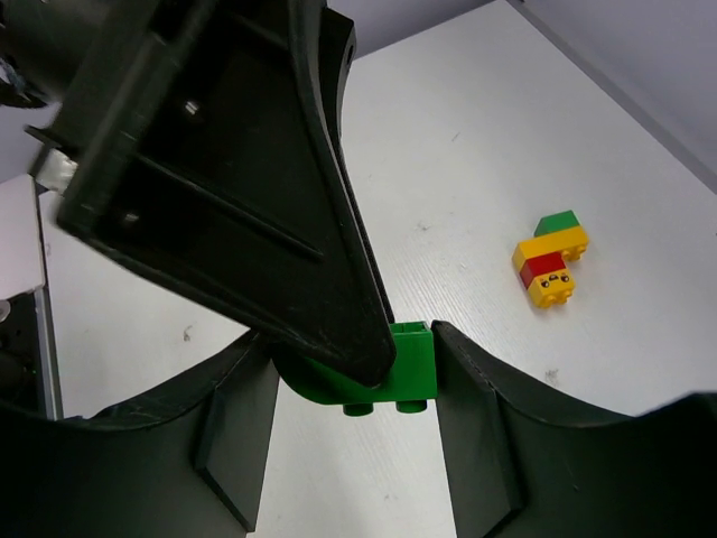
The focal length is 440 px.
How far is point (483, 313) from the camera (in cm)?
42.4
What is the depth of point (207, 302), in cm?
10.9
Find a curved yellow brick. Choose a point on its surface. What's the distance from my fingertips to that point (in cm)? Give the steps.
Where the fingertips would meet: at (354, 329), depth ≈ 14.9 cm
Curved yellow brick: at (568, 241), depth ≈ 41.2 cm
Forward = object depth − fingertip depth = 41.2 − 14.9 = 26.3 cm
Right of the fingertips ≈ 20.1 cm
Down from the fingertips ≈ -4.5 cm
Straight-line distance = √(forward² + right² + down²) = √(26.3² + 20.1² + (-4.5)²) = 33.4 cm
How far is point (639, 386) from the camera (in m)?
0.378
